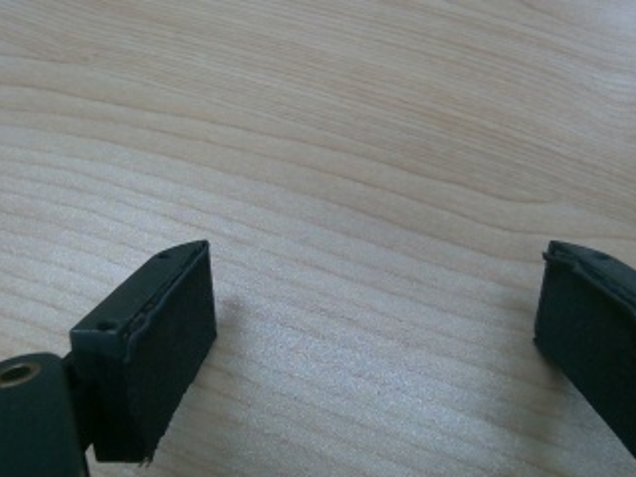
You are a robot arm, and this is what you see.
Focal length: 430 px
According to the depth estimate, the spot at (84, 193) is 12.5 centimetres from the camera.
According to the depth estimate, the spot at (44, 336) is 10.5 centimetres from the camera.
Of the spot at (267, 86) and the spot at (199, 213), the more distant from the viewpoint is the spot at (267, 86).
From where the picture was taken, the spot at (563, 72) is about 14.1 centimetres away.
